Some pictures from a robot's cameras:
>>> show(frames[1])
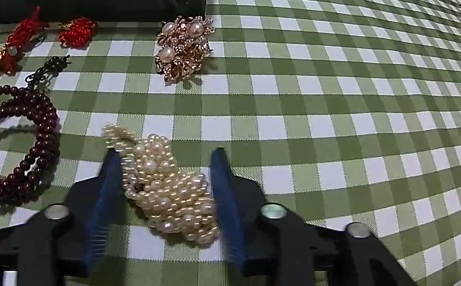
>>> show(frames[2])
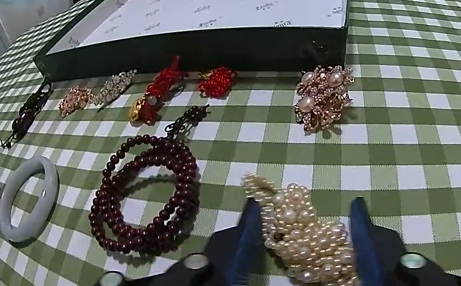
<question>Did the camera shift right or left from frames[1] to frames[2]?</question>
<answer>left</answer>
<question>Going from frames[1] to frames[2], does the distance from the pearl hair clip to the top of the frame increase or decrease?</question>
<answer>increase</answer>
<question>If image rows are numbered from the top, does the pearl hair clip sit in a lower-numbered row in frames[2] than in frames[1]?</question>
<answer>no</answer>
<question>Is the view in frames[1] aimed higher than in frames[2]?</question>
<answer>no</answer>
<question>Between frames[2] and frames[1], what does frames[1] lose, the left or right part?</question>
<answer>left</answer>
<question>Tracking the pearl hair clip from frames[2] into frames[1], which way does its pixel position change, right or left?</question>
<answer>left</answer>
